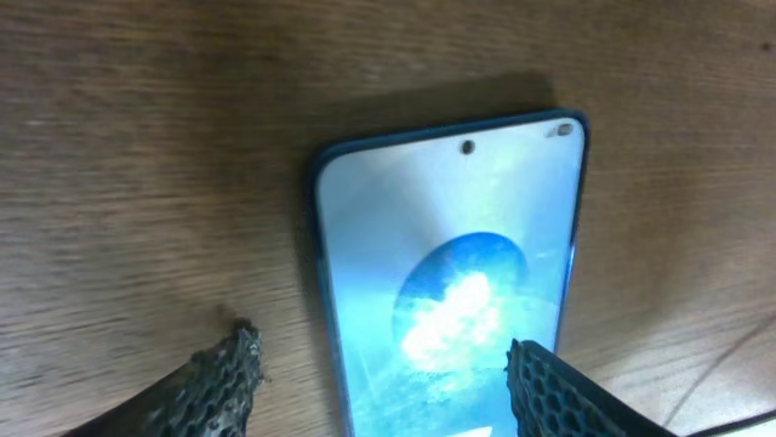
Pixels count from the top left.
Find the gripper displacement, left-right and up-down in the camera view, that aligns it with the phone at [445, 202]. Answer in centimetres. 1.4 to the right, then 3.6 up
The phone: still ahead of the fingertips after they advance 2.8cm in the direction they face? no
